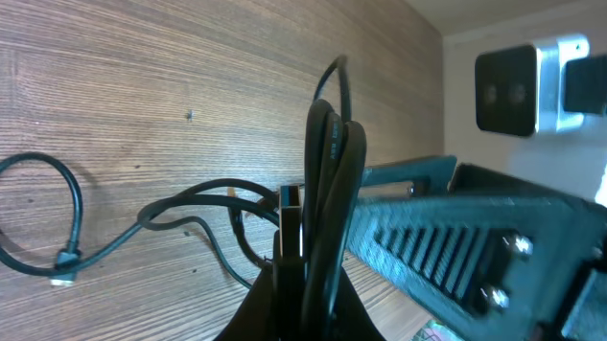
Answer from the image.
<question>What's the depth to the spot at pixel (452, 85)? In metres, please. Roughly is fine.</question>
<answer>0.87 metres.</answer>
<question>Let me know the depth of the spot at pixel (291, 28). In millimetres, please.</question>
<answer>435 millimetres.</answer>
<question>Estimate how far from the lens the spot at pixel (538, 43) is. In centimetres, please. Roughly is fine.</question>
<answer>13 centimetres.</answer>
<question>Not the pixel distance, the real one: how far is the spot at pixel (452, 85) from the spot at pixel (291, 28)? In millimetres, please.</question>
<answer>621 millimetres.</answer>
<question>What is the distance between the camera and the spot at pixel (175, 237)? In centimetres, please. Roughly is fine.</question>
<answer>31 centimetres.</answer>
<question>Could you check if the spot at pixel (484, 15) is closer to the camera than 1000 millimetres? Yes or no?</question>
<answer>Yes.</answer>
